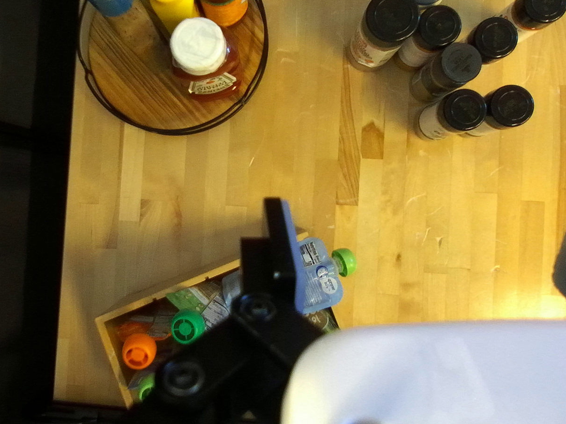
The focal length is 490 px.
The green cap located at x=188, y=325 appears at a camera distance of 48.0 cm.
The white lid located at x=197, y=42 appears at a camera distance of 47.2 cm.
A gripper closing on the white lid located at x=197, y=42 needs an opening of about 5.3 cm.
